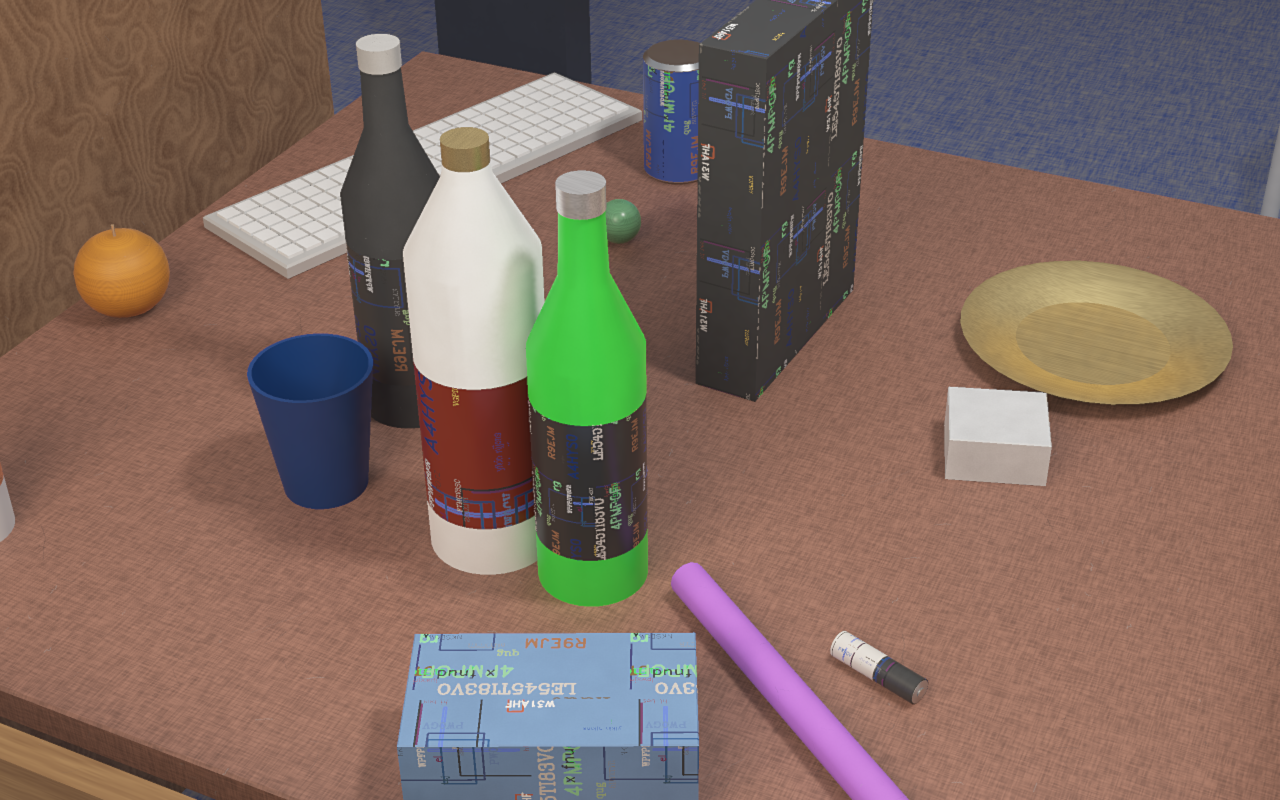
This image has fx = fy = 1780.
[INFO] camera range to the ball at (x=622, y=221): 1.6 m.
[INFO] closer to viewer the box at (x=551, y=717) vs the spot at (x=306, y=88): The box at (x=551, y=717).
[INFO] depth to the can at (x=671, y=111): 1.6 m.
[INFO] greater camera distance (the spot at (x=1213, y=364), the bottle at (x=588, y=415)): The spot at (x=1213, y=364).
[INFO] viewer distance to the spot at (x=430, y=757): 1.0 m.
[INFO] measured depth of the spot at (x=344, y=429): 1.2 m.
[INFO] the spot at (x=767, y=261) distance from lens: 1.3 m.
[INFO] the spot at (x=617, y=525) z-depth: 1.2 m.
